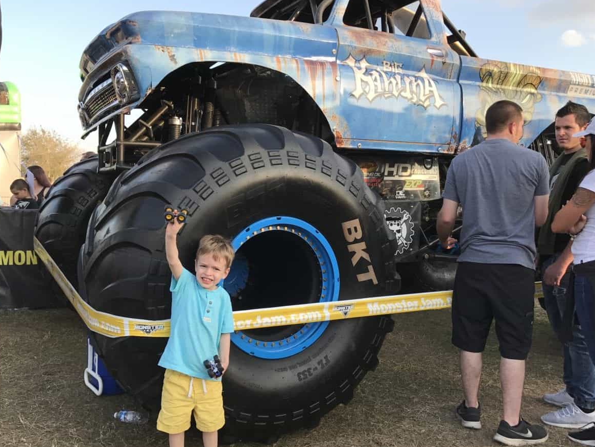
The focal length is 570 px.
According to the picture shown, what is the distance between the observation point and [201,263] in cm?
248

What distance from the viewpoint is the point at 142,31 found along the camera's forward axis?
131 inches

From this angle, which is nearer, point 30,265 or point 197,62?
point 197,62

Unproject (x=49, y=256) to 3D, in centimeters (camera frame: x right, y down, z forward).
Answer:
(-192, 26, 441)

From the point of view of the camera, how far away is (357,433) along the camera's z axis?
305cm

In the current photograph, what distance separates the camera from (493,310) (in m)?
3.15

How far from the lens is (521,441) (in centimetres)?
300

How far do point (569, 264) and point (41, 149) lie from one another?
38506 millimetres

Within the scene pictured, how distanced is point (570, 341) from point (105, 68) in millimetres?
3271

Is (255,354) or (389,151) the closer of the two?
(255,354)

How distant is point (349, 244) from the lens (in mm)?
3018

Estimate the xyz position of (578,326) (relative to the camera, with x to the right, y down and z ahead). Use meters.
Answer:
(1.68, 0.61, 3.38)

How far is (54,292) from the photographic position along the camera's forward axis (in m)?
5.78

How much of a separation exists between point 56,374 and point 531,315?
10.4 feet

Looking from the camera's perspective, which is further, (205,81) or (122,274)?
(205,81)

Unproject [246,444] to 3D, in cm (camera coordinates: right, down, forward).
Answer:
(-26, 113, 291)

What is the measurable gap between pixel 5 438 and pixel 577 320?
3.10m

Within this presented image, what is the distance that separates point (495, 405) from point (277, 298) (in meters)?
1.52

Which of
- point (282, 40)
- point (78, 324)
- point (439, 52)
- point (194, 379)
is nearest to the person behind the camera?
point (194, 379)

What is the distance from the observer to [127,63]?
332 centimetres

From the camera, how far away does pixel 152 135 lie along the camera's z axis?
3848 mm

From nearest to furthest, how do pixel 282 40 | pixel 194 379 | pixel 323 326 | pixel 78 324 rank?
1. pixel 194 379
2. pixel 323 326
3. pixel 282 40
4. pixel 78 324

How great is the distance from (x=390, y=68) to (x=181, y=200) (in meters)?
2.18
